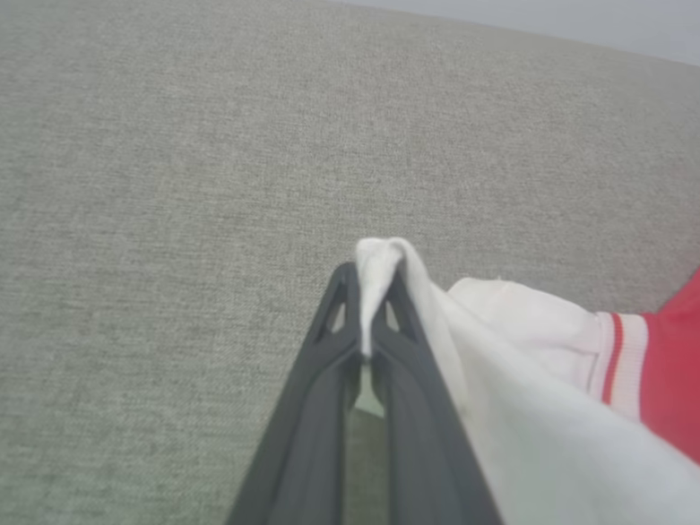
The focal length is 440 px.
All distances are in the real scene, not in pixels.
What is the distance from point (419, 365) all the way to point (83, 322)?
116mm

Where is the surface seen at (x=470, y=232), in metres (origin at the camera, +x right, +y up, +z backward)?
(0.051, 0.013, -0.179)

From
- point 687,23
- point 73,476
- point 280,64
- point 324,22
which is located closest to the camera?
point 73,476

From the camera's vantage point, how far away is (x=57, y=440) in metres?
0.123

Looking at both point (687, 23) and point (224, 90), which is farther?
point (687, 23)

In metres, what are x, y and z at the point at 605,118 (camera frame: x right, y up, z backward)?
(0.156, 0.088, -0.252)

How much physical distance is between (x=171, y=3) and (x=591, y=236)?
300mm

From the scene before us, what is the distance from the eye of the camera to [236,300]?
0.151 m

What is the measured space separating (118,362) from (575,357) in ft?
0.472

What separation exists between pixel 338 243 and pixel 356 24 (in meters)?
0.209

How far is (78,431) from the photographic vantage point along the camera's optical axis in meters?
0.125

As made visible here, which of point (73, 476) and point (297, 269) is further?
point (297, 269)

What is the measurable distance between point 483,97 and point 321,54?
0.331 ft

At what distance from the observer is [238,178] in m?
0.184

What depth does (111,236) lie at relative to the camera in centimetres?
16.1

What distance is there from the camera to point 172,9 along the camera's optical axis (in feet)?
0.941

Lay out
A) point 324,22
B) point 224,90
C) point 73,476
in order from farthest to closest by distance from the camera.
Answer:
point 324,22, point 224,90, point 73,476

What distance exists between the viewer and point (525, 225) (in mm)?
185

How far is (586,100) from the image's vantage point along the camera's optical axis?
26.5cm

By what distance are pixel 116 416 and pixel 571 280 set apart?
0.532 feet

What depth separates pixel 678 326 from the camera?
0.159m

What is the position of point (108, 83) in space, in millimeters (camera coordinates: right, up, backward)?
(-117, 87, -218)
